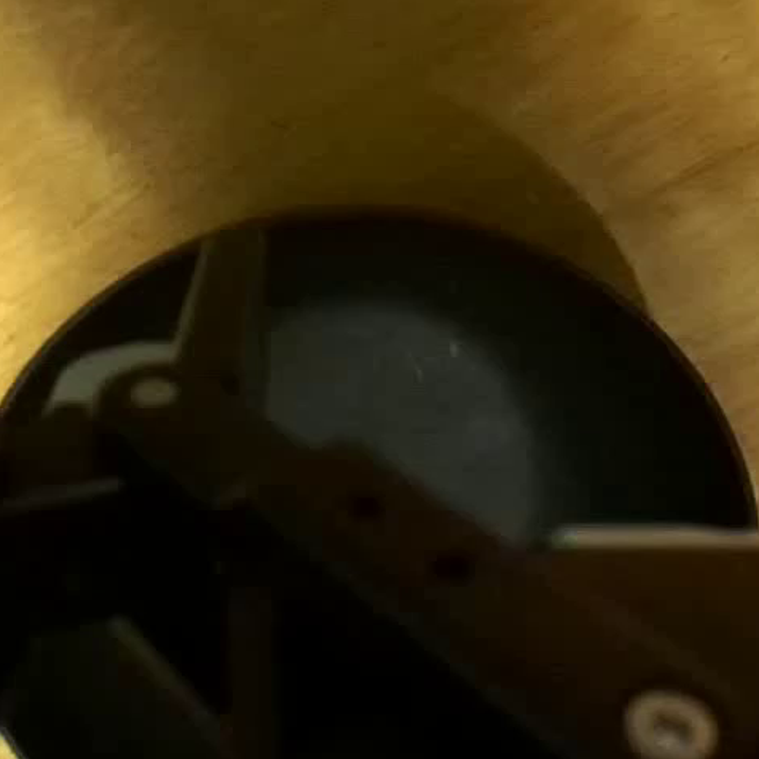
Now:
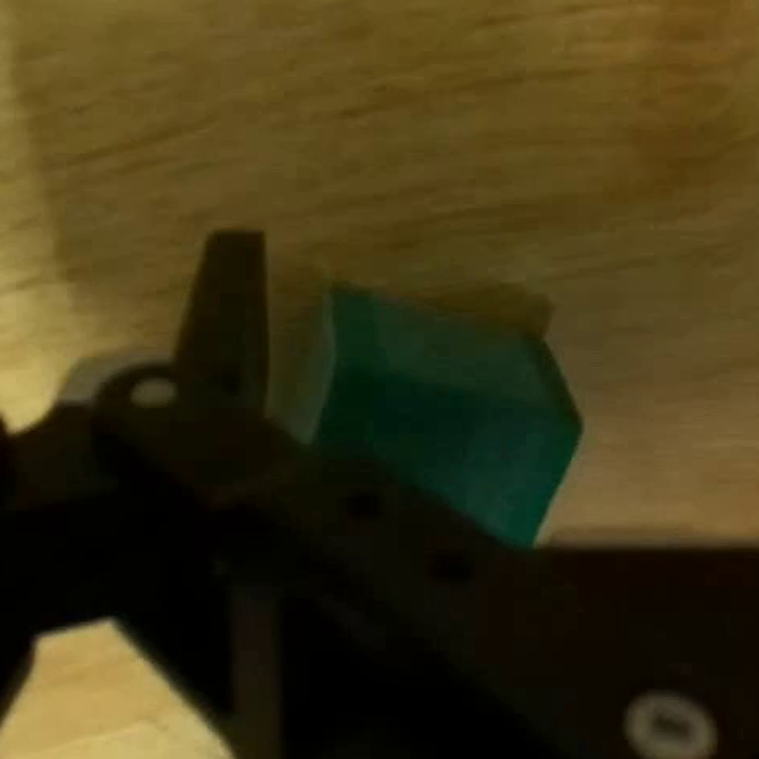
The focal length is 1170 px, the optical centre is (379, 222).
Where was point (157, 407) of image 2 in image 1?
on the gripper
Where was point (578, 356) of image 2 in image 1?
out of view
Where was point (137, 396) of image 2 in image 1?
on the gripper
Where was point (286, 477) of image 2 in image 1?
on the gripper
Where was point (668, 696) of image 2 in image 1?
on the gripper
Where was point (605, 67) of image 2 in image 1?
out of view
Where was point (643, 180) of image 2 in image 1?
out of view
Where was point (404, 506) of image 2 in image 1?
on the gripper
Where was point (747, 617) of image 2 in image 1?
on the gripper
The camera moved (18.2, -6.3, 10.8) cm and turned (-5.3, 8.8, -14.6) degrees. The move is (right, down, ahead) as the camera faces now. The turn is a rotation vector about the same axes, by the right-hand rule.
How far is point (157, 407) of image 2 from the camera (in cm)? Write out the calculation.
Match in image 1: it moves with the camera, so can't triangulate
Depth: about 11.2 cm
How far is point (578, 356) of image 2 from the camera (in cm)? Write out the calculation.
Match in image 1: out of view, so can't triangulate
Depth: about 18.6 cm
